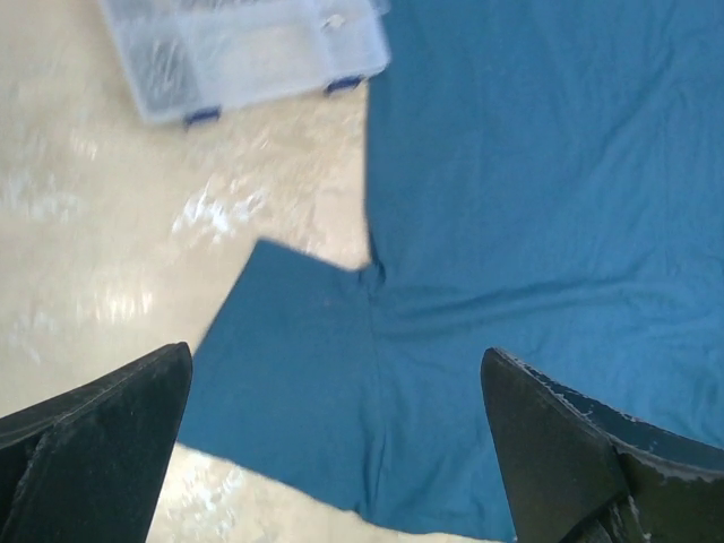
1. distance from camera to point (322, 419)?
0.427 m
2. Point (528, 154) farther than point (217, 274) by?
0.095 m
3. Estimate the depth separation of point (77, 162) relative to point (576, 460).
0.283 m
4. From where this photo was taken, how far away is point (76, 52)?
0.367 m
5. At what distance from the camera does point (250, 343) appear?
0.406 m
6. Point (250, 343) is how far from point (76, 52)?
0.261 m
